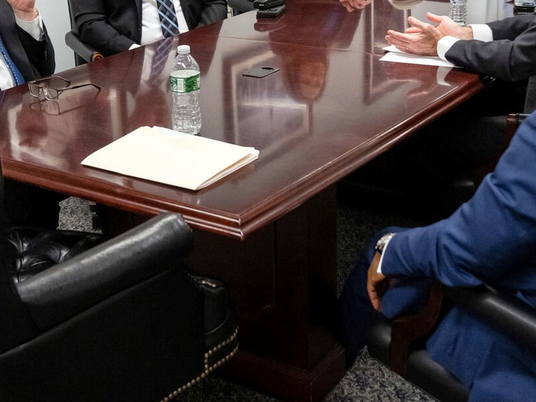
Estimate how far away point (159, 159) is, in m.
1.862
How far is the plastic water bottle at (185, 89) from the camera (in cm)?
206.8
